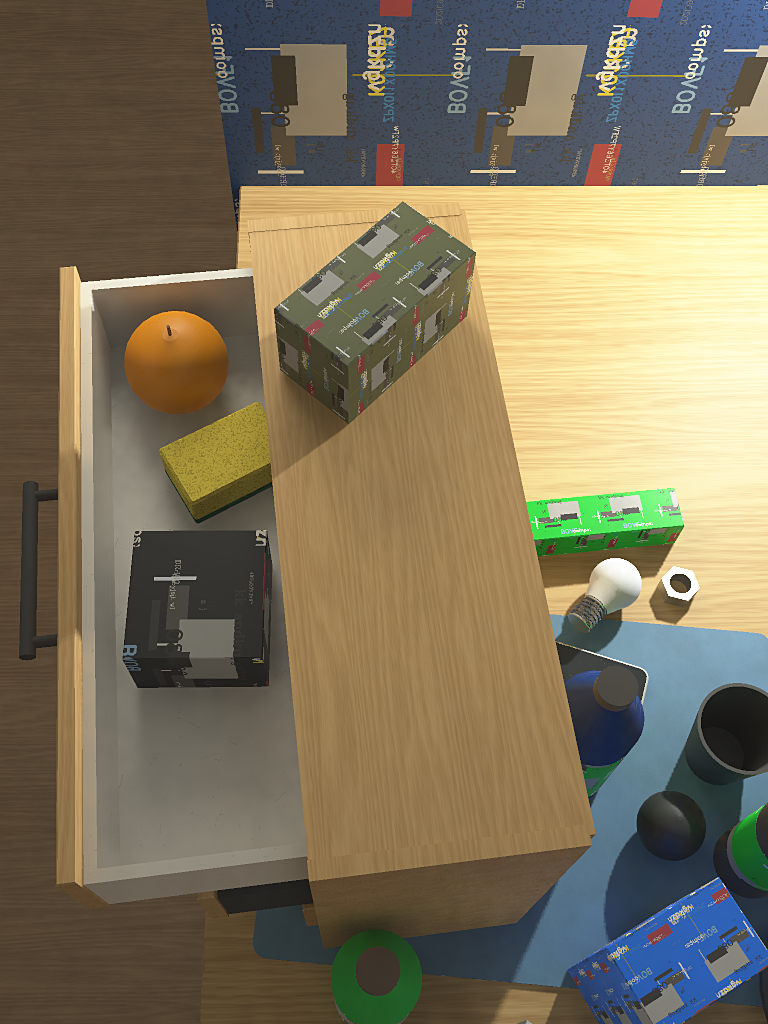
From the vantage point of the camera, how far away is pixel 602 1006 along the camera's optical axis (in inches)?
33.90

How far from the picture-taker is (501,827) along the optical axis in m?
0.638

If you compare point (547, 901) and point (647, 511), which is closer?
point (547, 901)

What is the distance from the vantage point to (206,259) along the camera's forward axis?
241.9cm

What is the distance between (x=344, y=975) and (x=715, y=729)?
421 millimetres

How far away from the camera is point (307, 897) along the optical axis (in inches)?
31.31

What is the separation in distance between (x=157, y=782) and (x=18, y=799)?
1.258m

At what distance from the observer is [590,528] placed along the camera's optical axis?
1.064 metres

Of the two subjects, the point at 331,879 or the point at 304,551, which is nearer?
the point at 331,879

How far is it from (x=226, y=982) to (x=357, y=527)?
431 millimetres

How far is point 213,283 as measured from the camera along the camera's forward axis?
0.857m

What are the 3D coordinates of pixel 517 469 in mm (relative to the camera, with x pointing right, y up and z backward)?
(89, 28, -747)

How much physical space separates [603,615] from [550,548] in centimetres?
8.5

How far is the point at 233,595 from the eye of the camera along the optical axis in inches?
29.51

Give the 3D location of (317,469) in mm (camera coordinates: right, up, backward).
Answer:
(-44, 28, -743)

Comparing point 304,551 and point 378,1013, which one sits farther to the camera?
point 378,1013

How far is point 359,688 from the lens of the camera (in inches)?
26.54
